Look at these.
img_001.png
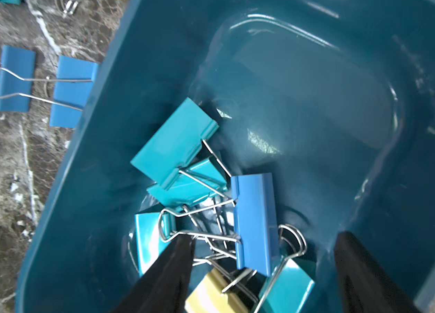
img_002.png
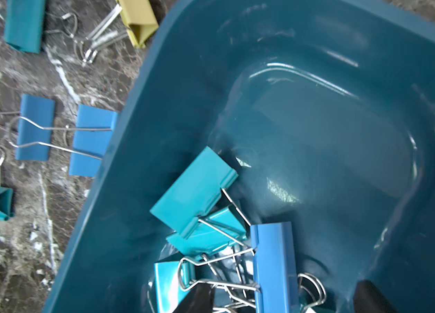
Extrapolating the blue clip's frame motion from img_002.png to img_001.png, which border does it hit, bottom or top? top
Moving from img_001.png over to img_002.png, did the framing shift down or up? up
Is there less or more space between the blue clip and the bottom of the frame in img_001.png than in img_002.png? more
